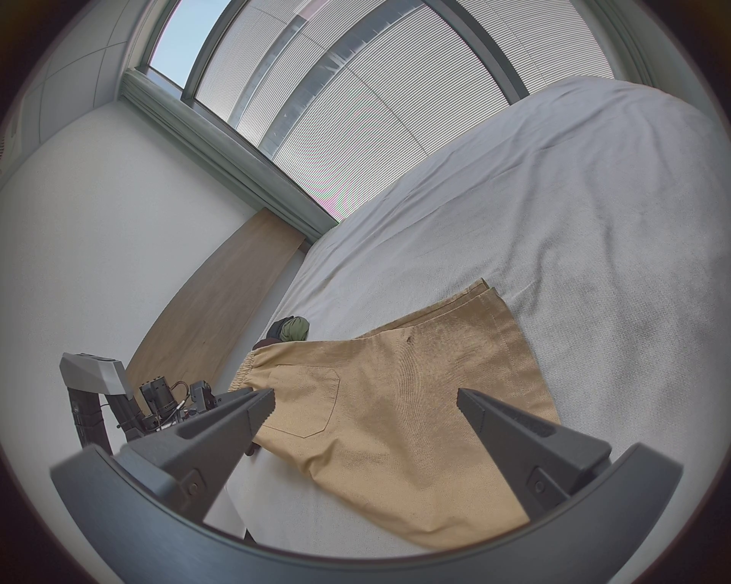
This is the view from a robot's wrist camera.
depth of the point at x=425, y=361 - 0.23 metres
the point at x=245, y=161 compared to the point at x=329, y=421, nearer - the point at x=329, y=421
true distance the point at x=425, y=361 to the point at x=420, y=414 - 0.06 metres
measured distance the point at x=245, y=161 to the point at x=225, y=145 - 0.19 metres
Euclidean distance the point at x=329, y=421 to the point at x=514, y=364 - 0.24 metres
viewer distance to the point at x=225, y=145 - 0.92 metres
